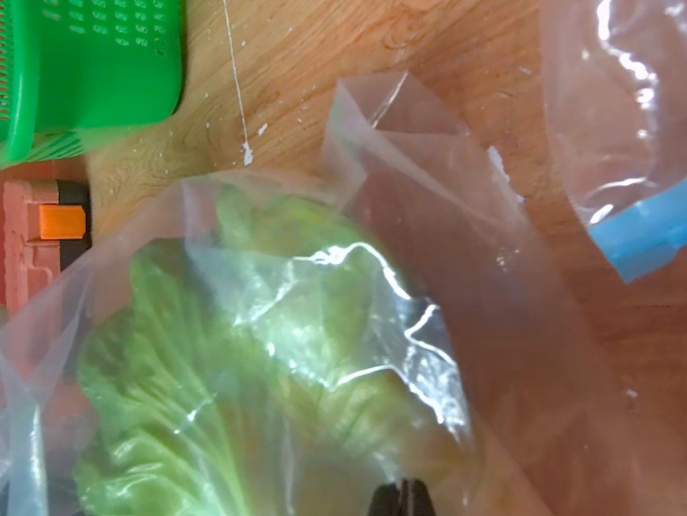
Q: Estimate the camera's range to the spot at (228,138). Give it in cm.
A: 30.0 centimeters.
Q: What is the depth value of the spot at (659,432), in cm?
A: 11.4 centimeters.
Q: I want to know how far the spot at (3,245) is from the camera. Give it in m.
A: 0.741 meters.
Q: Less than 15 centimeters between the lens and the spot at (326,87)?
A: No.
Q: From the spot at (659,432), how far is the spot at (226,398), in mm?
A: 114 millimeters.
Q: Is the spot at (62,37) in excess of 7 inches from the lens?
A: Yes.
